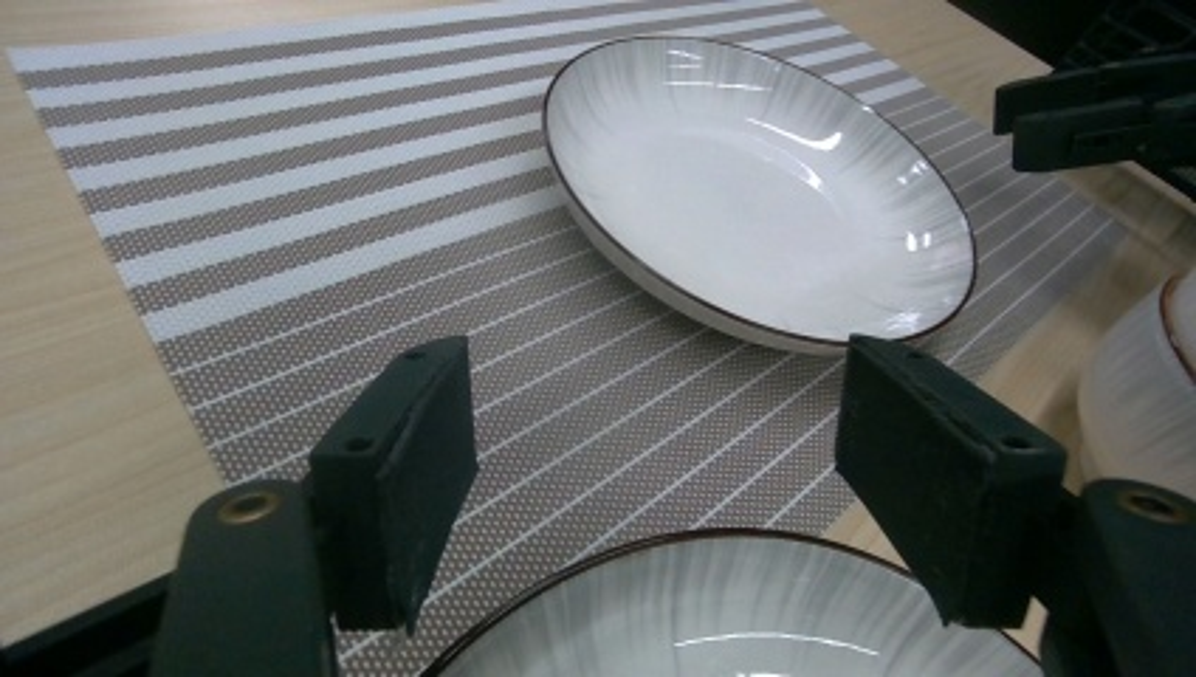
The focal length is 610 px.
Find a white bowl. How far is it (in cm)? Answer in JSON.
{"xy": [757, 198], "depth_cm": 27.3}
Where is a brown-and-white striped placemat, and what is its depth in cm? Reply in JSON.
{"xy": [306, 162], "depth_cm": 22.5}
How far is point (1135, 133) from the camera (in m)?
0.24
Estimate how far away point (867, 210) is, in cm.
28.0
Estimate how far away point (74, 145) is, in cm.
20.3
